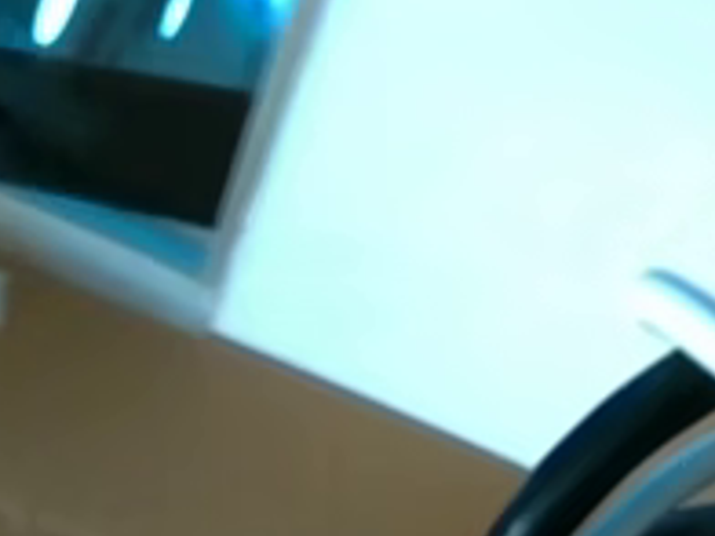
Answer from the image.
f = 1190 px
Input: What's farther from the viewpoint: the spot at pixel (231,9) or the spot at pixel (85,191)?
Output: spot at pixel (85,191)
Input: Does the spot at pixel (213,220) or the spot at pixel (611,63) sit farther from the camera?
Output: spot at pixel (213,220)
Input: From where this photo was taken, how far away is the spot at pixel (454,439)? Answer in meters. Leave out the unit.
Output: 1.106
Input: Estimate depth: the spot at pixel (9,399). Answer in meters. Leave out the unit.
Output: 1.012
Input: From where this photo was taken, how far away is the spot at pixel (195,530)? Answer in meters. Leave out the unit.
Output: 1.005
